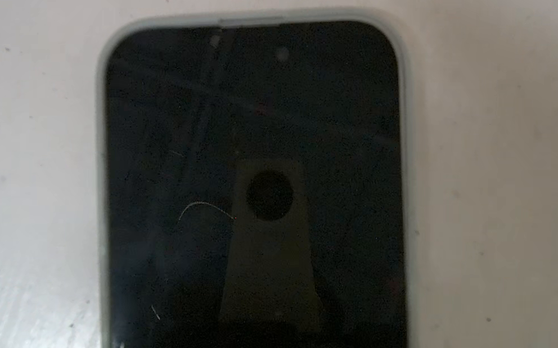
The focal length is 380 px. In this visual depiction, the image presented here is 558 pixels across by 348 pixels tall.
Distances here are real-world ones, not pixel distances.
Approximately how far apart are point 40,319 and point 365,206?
0.089 meters

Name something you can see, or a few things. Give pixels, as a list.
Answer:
- black-screened phone [253, 190]

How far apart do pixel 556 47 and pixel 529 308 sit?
65 millimetres

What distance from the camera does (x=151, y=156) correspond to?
92 mm

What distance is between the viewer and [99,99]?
0.099 meters

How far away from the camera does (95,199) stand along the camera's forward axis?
3.85 inches

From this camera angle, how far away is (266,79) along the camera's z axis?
0.307 ft

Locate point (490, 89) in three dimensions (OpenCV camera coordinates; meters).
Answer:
(0.056, -0.021, 0.105)

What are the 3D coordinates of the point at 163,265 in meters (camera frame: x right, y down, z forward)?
(-0.028, 0.021, 0.090)

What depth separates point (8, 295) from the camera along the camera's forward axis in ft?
0.311

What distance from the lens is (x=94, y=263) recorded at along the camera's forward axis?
0.097 metres

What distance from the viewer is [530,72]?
10.6cm

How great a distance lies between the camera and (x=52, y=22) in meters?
0.101

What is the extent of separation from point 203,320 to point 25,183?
0.193ft

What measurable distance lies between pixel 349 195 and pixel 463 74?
45 mm
